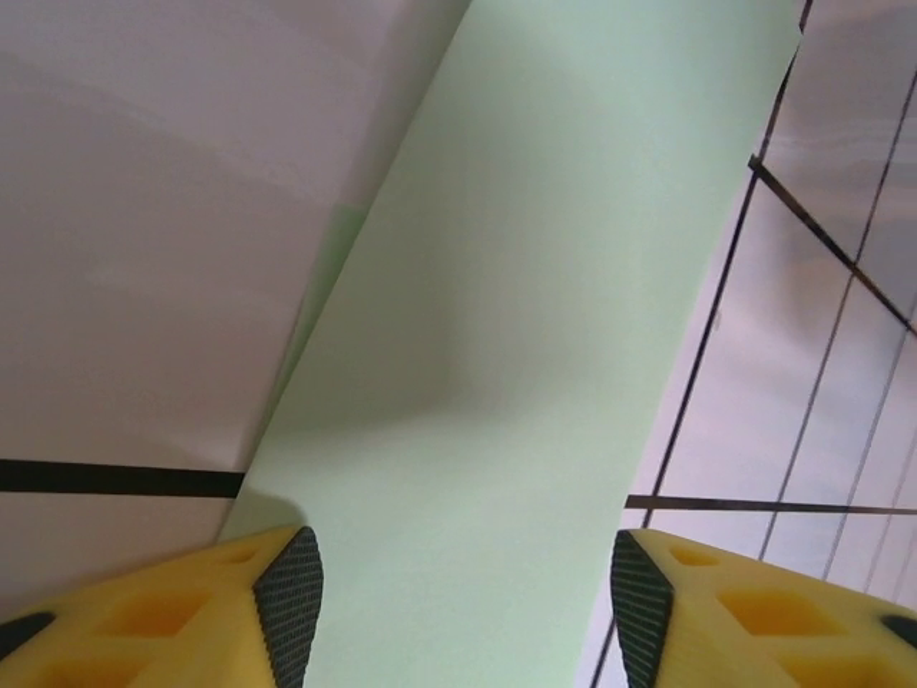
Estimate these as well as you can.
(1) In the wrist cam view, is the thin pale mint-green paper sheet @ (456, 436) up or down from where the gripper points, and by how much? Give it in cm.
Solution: 0.8 up
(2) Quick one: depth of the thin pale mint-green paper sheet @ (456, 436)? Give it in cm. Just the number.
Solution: 11.0
